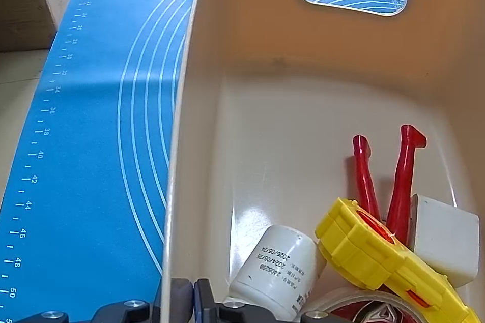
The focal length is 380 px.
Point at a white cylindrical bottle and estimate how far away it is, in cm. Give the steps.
Location: (275, 271)
Opposite edges: (245, 260), (314, 283)
Size in the image = sqrt((314 - 245)**2 + (283 - 260)**2) = 73 px
True size ~ 3.5 cm
Depth = focal length * true size / size in the image = 380 * 3.5 / 73 = 18.2 cm
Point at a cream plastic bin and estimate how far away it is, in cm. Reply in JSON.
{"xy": [287, 31], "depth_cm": 24.8}
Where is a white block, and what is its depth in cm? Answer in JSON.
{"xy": [445, 240], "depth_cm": 18.2}
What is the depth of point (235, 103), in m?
0.258
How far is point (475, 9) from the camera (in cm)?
18.0
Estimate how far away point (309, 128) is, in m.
0.249
